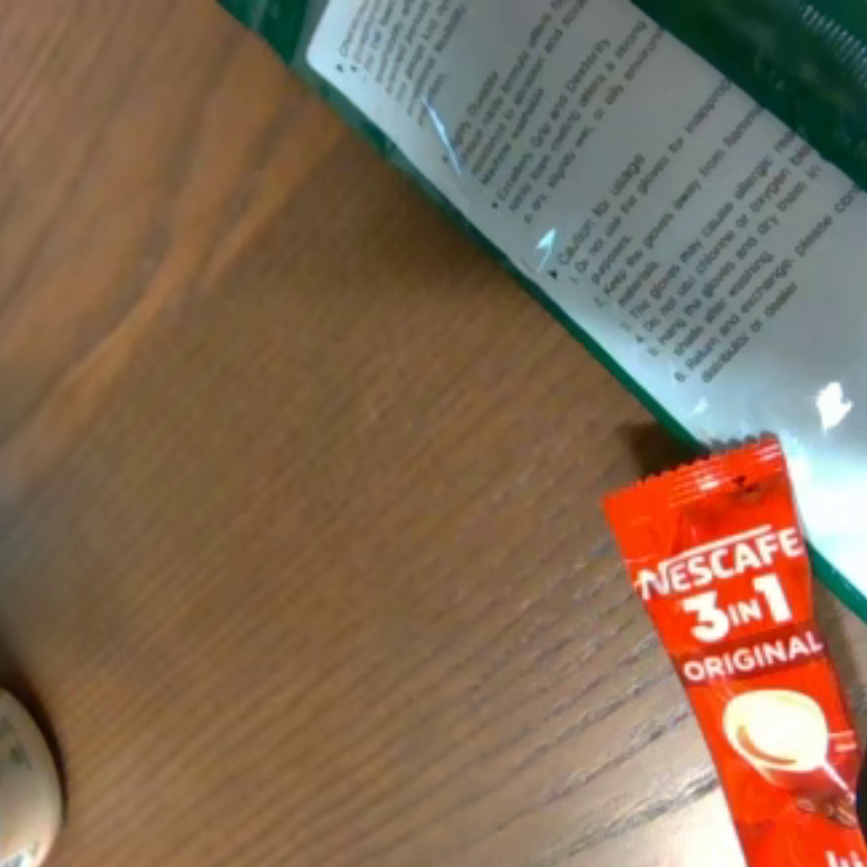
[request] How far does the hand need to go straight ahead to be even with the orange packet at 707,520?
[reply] 0.07 m
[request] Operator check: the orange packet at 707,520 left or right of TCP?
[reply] right
